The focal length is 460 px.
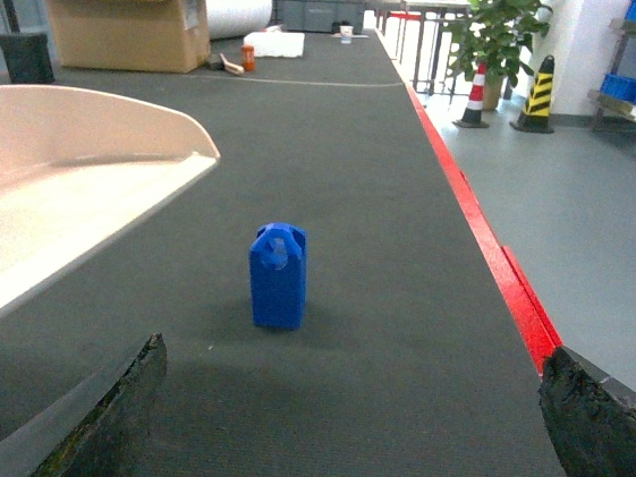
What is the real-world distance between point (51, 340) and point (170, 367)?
11.9cm

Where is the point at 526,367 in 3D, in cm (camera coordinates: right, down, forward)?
(18.0, 11.2, 39.4)

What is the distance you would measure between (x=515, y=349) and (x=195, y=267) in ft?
1.107

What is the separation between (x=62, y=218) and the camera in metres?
0.297

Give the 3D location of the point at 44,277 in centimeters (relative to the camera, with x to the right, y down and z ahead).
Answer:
(-12.6, 1.8, 20.6)

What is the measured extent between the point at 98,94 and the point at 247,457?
28.7cm

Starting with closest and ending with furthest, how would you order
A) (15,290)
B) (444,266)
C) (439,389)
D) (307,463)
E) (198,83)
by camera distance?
1. (15,290)
2. (307,463)
3. (439,389)
4. (444,266)
5. (198,83)

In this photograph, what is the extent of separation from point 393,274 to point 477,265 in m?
0.107

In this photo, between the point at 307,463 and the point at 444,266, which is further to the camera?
the point at 444,266

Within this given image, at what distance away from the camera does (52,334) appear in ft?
1.336

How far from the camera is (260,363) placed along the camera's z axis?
0.385 metres

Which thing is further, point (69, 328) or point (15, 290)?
point (69, 328)

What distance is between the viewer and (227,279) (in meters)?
0.493

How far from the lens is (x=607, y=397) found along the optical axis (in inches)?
3.17

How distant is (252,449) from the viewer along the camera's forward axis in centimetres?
31.6

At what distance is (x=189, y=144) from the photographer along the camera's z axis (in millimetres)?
348

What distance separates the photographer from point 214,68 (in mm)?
1595
